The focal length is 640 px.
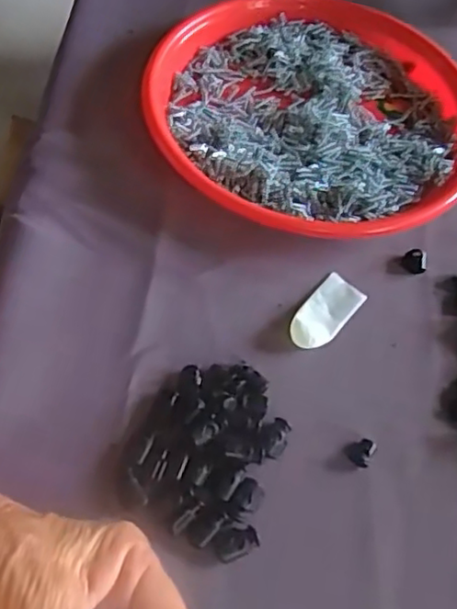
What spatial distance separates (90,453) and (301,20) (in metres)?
0.375

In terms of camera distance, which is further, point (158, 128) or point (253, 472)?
point (158, 128)

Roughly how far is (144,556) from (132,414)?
3.48 inches

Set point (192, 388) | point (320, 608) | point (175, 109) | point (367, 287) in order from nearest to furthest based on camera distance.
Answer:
point (320, 608), point (192, 388), point (367, 287), point (175, 109)

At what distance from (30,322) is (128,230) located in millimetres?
84

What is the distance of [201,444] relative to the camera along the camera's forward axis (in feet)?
1.083

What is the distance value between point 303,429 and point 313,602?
0.080m

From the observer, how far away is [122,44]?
489 millimetres

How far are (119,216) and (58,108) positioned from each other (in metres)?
0.106

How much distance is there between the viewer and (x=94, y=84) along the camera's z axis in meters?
0.465

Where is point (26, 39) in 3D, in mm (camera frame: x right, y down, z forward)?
(-643, -843, 1900)

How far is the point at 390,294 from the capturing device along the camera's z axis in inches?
15.75

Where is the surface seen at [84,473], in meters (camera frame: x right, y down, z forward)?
(-0.073, 0.083, 0.326)

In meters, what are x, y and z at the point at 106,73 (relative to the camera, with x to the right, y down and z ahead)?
(-0.096, -0.181, 0.475)

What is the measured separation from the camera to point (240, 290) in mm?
391

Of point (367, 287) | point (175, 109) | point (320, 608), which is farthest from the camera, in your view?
point (175, 109)

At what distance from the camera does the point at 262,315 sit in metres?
0.386

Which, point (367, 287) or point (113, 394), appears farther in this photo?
point (367, 287)

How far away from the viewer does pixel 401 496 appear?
0.344 m

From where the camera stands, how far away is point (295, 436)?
0.349 m

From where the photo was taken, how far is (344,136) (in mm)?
442

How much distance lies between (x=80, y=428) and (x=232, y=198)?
0.162 m
